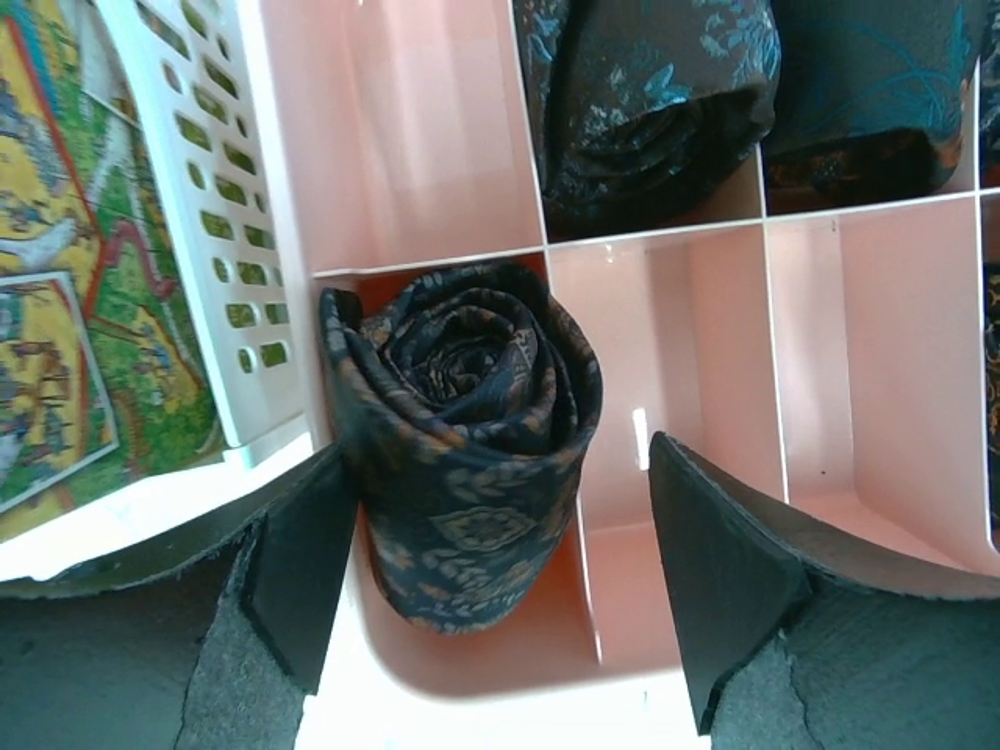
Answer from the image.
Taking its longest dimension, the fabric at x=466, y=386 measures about 8.1 cm.
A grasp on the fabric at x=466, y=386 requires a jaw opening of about 5.2 cm.
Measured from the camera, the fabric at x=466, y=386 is 12.8 cm away.
